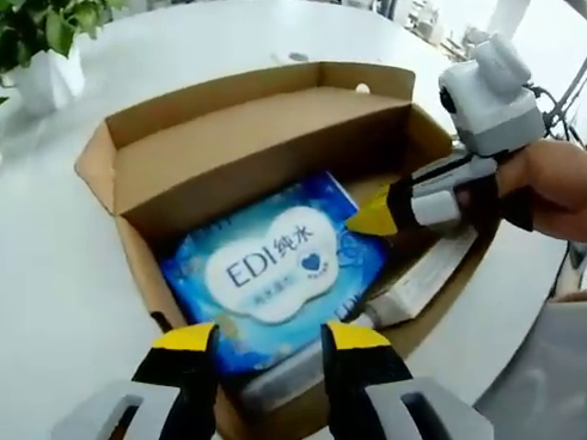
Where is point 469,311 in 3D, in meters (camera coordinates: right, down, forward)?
(0.203, 0.104, 0.225)

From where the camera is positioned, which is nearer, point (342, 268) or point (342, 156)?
point (342, 268)

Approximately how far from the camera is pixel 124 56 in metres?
0.364

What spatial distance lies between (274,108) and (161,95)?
0.405 feet

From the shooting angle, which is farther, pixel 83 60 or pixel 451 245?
pixel 83 60

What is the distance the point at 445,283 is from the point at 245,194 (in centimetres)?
17.3

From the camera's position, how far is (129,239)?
120 millimetres

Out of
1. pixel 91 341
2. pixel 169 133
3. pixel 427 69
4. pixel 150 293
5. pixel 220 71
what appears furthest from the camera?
pixel 427 69

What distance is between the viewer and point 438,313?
14.0cm

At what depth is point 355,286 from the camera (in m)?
0.194

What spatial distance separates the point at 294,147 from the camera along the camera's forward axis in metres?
0.183

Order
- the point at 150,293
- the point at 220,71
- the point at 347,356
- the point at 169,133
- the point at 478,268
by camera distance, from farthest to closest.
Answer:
1. the point at 220,71
2. the point at 478,268
3. the point at 169,133
4. the point at 150,293
5. the point at 347,356

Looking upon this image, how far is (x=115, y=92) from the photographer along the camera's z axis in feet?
0.985

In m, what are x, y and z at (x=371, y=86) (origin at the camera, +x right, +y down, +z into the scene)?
(0.101, -0.166, 0.277)

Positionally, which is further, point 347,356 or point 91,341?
point 91,341

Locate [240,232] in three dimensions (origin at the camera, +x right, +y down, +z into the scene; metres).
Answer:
(-0.041, 0.010, 0.197)

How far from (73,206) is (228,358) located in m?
0.236

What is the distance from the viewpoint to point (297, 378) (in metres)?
0.151

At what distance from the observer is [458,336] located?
0.210m

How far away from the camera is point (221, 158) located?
0.526ft

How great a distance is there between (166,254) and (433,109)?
1.649 ft

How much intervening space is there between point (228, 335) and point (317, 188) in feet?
0.476

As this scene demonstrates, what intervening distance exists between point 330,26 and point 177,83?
19.59 inches
